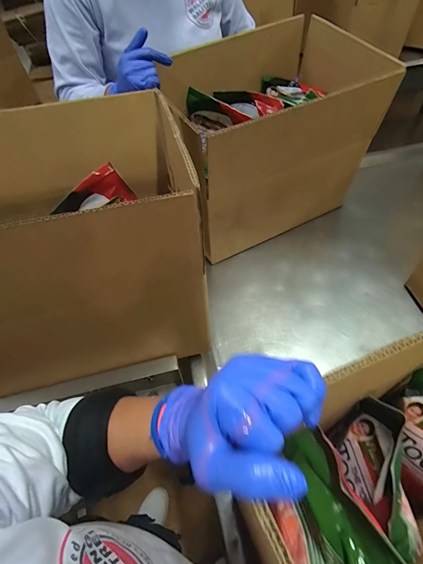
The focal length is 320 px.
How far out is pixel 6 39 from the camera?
152.2 centimetres

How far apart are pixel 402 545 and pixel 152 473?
1.034 m

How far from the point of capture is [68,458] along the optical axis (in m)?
0.283

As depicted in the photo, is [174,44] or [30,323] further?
[174,44]

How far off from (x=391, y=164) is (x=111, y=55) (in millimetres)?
821

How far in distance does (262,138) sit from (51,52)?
1.866 feet

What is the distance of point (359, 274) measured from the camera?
2.341ft

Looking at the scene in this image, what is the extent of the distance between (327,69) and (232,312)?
1.821ft

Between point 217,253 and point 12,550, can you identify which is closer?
point 12,550

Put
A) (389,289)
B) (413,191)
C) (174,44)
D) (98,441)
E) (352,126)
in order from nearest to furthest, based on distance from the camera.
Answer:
(98,441)
(352,126)
(389,289)
(174,44)
(413,191)

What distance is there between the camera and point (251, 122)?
0.497 metres

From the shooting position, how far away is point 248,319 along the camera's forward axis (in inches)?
25.82

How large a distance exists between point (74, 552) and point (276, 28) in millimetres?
908

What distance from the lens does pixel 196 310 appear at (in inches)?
17.58

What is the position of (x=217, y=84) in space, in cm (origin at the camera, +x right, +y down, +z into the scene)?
(1.4, -46.1, 73.7)

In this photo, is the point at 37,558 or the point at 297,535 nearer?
the point at 37,558

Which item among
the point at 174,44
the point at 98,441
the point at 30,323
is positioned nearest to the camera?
the point at 98,441

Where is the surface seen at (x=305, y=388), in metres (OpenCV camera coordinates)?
(0.061, 0.069, 0.204)

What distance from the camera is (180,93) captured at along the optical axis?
705mm

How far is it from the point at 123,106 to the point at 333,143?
1.330ft

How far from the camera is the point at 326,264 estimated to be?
73.6cm

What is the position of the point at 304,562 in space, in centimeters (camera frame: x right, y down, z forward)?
(8.1, 24.4, 27.5)

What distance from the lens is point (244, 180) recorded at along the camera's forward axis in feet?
1.955
